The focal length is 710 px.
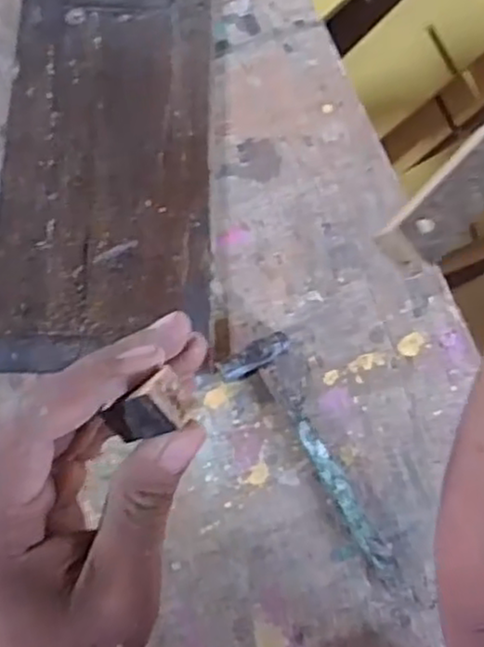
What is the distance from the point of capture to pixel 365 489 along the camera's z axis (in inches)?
27.02

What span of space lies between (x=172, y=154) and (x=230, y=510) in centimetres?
38.3

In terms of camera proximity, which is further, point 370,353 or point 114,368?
point 370,353

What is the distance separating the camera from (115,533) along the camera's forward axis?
0.25 metres

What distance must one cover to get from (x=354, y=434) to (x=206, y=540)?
0.17 m

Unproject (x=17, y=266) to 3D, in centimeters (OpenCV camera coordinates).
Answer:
(-22.9, -5.8, 72.0)

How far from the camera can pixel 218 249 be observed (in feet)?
2.44

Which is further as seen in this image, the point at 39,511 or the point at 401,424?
the point at 401,424

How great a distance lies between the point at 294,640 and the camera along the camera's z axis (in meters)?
0.64

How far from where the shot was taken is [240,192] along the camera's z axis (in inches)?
30.29

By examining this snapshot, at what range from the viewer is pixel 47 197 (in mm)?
746

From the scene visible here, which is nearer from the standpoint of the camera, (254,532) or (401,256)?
(401,256)

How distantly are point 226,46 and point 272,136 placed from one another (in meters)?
0.14

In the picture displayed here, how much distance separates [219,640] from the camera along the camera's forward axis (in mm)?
640

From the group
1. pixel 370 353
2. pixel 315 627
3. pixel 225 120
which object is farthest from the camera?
pixel 225 120

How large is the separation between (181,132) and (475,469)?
546mm

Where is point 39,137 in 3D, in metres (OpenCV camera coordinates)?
(-0.222, -0.204, 0.771)

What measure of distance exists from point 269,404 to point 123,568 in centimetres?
46.2

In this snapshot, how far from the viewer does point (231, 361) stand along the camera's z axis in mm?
698

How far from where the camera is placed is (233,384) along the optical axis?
710 millimetres

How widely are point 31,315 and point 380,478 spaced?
1.237 feet

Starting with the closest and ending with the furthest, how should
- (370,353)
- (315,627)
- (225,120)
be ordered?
1. (315,627)
2. (370,353)
3. (225,120)

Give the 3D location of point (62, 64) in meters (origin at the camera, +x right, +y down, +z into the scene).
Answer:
(-0.205, -0.296, 0.805)
